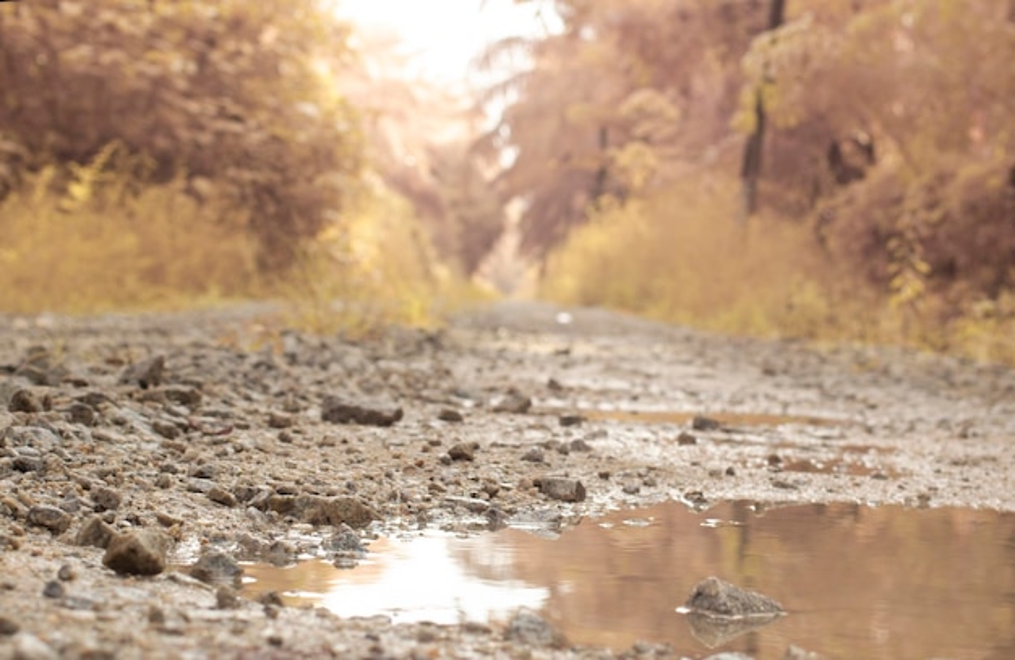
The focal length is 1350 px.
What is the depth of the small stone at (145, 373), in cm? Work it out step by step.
Edge pixels: (119, 380), (165, 362)
Physical size ≈ 18.2 cm
Apparent size = √((165 − 119)² + (380 − 362)²) = 49 px
Depth = focal length × physical size ÷ apparent size = 1350 × 18.2 ÷ 49 = 501.4 cm
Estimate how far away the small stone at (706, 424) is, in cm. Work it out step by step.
Edge pixels: (691, 422), (722, 424)
Physical size ≈ 12.4 cm
Apparent size = √((722 − 691)² + (424 − 422)²) = 31 px
Depth = focal length × physical size ÷ apparent size = 1350 × 12.4 ÷ 31 = 540.0 cm
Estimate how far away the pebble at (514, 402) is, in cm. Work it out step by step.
Edge pixels: (493, 404), (531, 406)
Physical size ≈ 16.4 cm
Apparent size = √((531 − 493)² + (406 − 404)²) = 38 px
Depth = focal length × physical size ÷ apparent size = 1350 × 16.4 ÷ 38 = 582.6 cm
